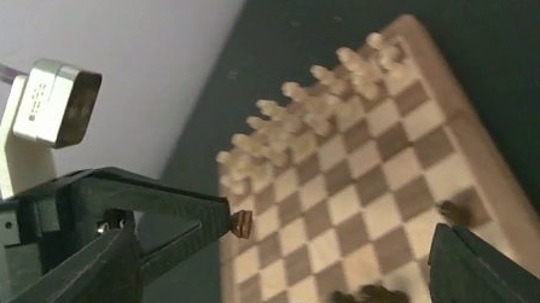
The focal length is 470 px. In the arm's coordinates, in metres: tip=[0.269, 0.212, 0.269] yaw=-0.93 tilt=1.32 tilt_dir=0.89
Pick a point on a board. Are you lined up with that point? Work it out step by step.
Board: pixel (344, 216)
Spot straight below the gripper: below the picture
Offset right in the picture ~ -0.149 m
Offset up in the picture ~ 0.158 m
Picture right, in the arm's axes = (cos(yaw), sin(yaw)) = (cos(-0.93), sin(-0.93)) = (0.598, -0.802)
Picture up, in the arm's axes = (-sin(yaw), cos(yaw)) = (0.802, 0.598)
Move = offset right * picture right + offset up * picture up = -0.149 * (0.598, -0.802) + 0.158 * (0.802, 0.598) = (0.038, 0.214) m
Target = tip + move = (0.269, 0.212) + (0.038, 0.214) = (0.307, 0.426) m
Length of the move = sqrt(0.038**2 + 0.214**2) = 0.217 m
Lined up (within 0.02 m)? 0.217 >= 0.02, so no
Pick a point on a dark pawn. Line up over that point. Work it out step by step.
Dark pawn: pixel (393, 301)
Spot straight below the gripper: below the picture
Offset right in the picture ~ -0.107 m
Offset up in the picture ~ 0.075 m
Picture right, in the arm's axes = (cos(yaw), sin(yaw)) = (cos(-0.93), sin(-0.93)) = (0.598, -0.802)
Picture up, in the arm's axes = (-sin(yaw), cos(yaw)) = (0.802, 0.598)
Move = offset right * picture right + offset up * picture up = -0.107 * (0.598, -0.802) + 0.075 * (0.802, 0.598) = (-0.004, 0.131) m
Target = tip + move = (0.269, 0.212) + (-0.004, 0.131) = (0.265, 0.343) m
Length of the move = sqrt((-0.004)**2 + 0.131**2) = 0.131 m
Lined up before the move (within 0.02 m)? 0.131 >= 0.02, so no
